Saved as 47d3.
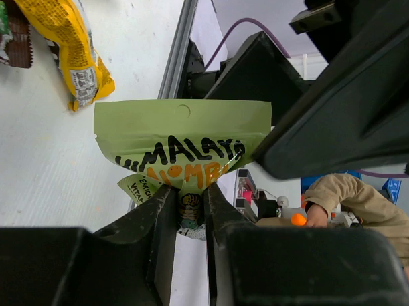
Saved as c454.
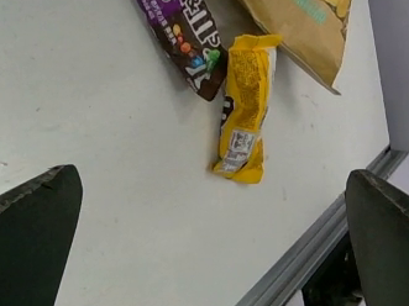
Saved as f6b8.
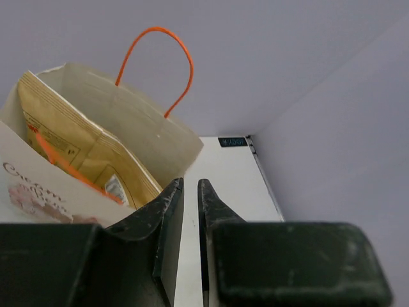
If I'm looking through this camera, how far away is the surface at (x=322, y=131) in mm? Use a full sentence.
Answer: Seen from the camera, the surface at (x=322, y=131) lies at a depth of 649 millimeters.
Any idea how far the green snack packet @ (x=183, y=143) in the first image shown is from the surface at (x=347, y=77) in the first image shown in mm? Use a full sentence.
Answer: The surface at (x=347, y=77) in the first image shown lies at a distance from the green snack packet @ (x=183, y=143) in the first image shown of about 74 millimeters.
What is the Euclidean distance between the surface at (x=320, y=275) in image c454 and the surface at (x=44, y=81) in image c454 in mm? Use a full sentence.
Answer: As the crow flies, the surface at (x=320, y=275) in image c454 to the surface at (x=44, y=81) in image c454 is 390 millimeters.
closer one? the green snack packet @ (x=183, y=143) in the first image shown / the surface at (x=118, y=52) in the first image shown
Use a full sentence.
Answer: Of the green snack packet @ (x=183, y=143) in the first image shown and the surface at (x=118, y=52) in the first image shown, the one in front from the camera's view is the green snack packet @ (x=183, y=143) in the first image shown.
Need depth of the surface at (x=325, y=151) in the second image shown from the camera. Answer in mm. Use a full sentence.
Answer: The surface at (x=325, y=151) in the second image shown has a depth from the camera of 576 millimeters.
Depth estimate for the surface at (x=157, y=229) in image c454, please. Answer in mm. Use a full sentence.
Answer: The surface at (x=157, y=229) in image c454 has a depth from the camera of 365 millimeters.
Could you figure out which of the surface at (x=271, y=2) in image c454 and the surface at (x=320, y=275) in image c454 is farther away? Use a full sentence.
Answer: Between the surface at (x=271, y=2) in image c454 and the surface at (x=320, y=275) in image c454, the one lying at greater depth is the surface at (x=320, y=275) in image c454.
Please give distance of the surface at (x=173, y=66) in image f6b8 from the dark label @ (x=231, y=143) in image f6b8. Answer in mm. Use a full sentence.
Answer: From the surface at (x=173, y=66) in image f6b8 to the dark label @ (x=231, y=143) in image f6b8 it is 371 millimeters.
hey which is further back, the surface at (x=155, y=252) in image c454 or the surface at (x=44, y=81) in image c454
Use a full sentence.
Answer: Comparing how far the surface at (x=155, y=252) in image c454 and the surface at (x=44, y=81) in image c454 are from the camera, the farther is the surface at (x=155, y=252) in image c454.
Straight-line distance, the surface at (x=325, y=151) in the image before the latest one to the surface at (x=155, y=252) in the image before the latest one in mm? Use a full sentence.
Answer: A straight line from the surface at (x=325, y=151) in the image before the latest one to the surface at (x=155, y=252) in the image before the latest one would be 288 millimeters long.
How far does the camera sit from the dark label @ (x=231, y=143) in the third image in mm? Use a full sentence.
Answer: The depth at the dark label @ (x=231, y=143) in the third image is 766 millimeters.
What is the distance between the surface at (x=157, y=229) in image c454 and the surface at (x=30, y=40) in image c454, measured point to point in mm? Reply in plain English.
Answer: Straight-line distance, the surface at (x=157, y=229) in image c454 to the surface at (x=30, y=40) in image c454: 162 millimeters.
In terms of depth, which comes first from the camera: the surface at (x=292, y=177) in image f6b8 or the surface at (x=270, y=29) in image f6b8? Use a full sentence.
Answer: Out of the surface at (x=292, y=177) in image f6b8 and the surface at (x=270, y=29) in image f6b8, closest to the camera is the surface at (x=270, y=29) in image f6b8.
